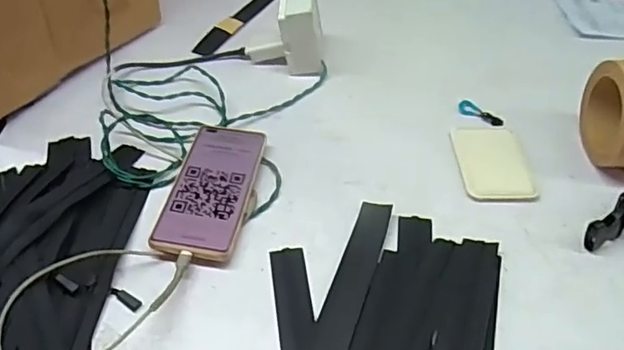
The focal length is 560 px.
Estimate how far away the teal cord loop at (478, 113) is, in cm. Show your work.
Edges: (458, 104), (504, 123)
Physical span across the line of sight ≈ 5.6 cm
Span in the image = sqrt((504 - 458)^2 + (123 - 104)^2) = 50 px
Depth = focal length * physical span / span in the image = 560 * 5.6 / 50 = 62.7 cm
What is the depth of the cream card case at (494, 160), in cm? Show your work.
Edges: (451, 130), (537, 197)
Physical span across the line of sight ≈ 11.3 cm
Span in the image = sqrt((537 - 451)^2 + (197 - 130)^2) = 109 px
Depth = focal length * physical span / span in the image = 560 * 11.3 / 109 = 58.1 cm
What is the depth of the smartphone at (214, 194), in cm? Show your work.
Edges: (242, 130), (194, 258)
Physical span across the line of sight ≈ 13.8 cm
Span in the image = sqrt((242 - 194)^2 + (258 - 130)^2) = 137 px
Depth = focal length * physical span / span in the image = 560 * 13.8 / 137 = 56.4 cm
